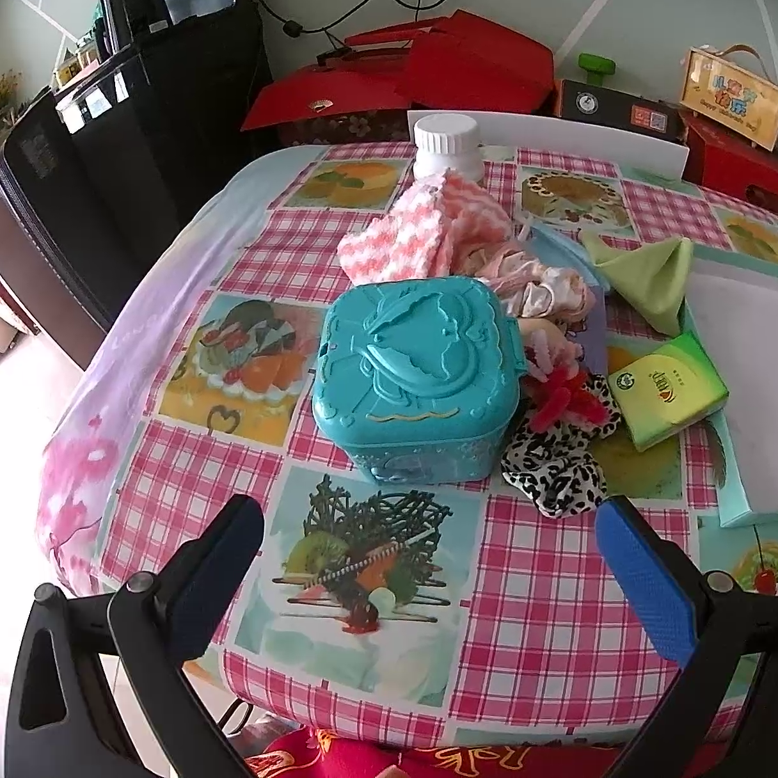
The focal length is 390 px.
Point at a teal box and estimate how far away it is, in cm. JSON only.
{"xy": [416, 382], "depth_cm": 14.1}
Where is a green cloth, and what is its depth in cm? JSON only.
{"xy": [653, 273], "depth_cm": 23.2}
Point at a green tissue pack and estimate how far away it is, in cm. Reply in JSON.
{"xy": [669, 388], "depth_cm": 18.5}
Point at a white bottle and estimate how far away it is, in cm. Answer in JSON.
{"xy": [448, 148], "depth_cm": 24.9}
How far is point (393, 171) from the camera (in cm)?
39.2
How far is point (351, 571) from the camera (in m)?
0.18
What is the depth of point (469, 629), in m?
0.16
